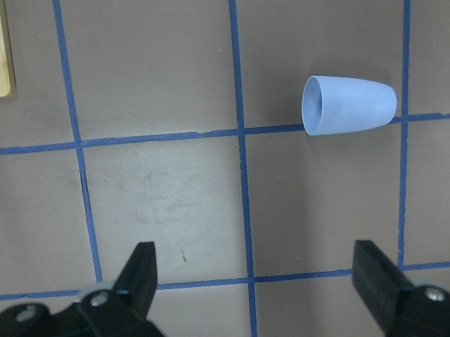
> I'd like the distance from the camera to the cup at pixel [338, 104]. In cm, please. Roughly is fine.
40 cm.
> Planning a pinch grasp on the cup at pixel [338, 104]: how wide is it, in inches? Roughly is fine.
3 in.
